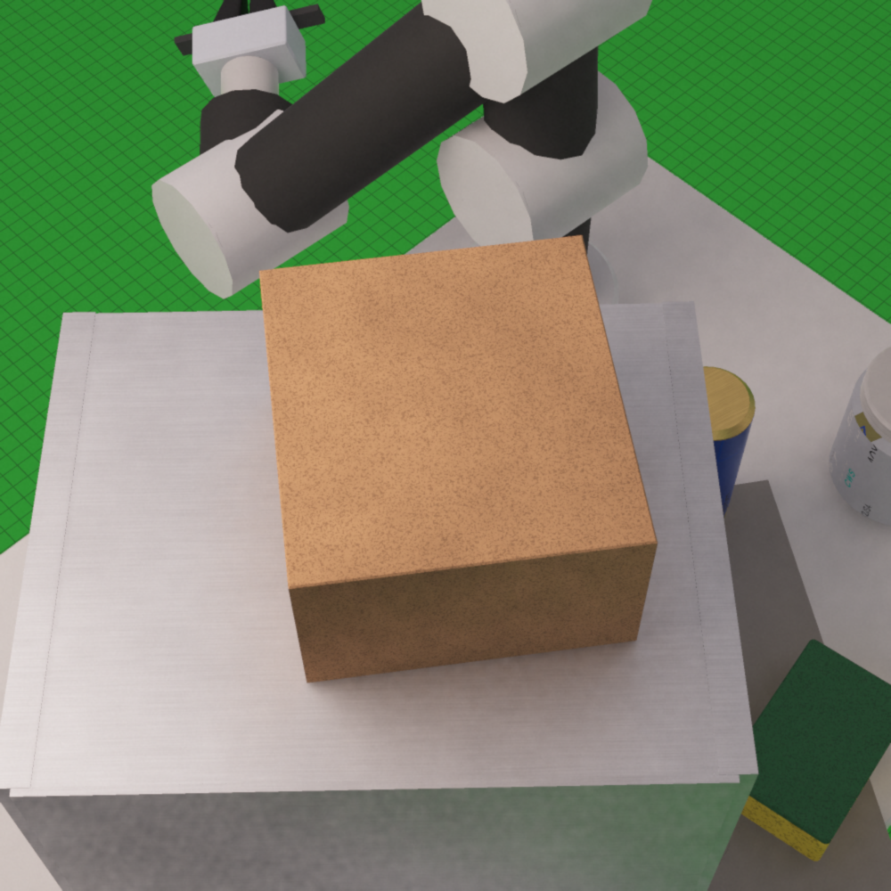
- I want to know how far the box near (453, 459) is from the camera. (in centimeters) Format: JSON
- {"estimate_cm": 63.3}
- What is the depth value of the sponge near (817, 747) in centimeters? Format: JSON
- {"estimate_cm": 88.2}
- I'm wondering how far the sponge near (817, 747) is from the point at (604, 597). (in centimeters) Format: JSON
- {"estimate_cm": 30.0}
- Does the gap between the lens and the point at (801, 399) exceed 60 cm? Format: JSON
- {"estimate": true}
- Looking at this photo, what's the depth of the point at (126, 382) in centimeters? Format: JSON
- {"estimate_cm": 76.6}
